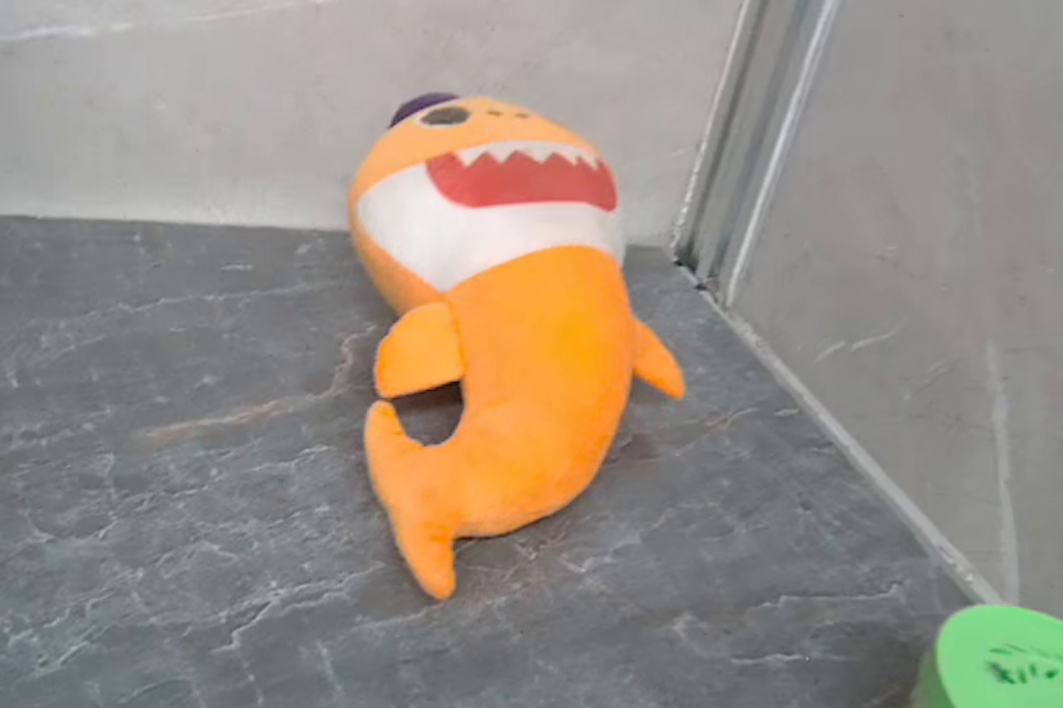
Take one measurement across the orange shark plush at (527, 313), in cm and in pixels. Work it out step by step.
True size ≈ 10.0 cm
Endpoints: (374, 366), (625, 280)
Size in the image = √((625 - 374)² + (366 - 280)²) = 265 px
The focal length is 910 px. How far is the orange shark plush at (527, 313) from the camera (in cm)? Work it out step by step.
Distance = focal length × true size / size in the image = 910 × 10.0 / 265 = 34.3 cm
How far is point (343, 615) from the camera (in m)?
0.275
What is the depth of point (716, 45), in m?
0.518
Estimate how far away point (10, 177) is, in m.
0.449
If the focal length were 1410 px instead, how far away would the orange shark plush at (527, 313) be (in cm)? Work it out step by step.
Distance = focal length × true size / size in the image = 1410 × 10.0 / 265 = 53.2 cm
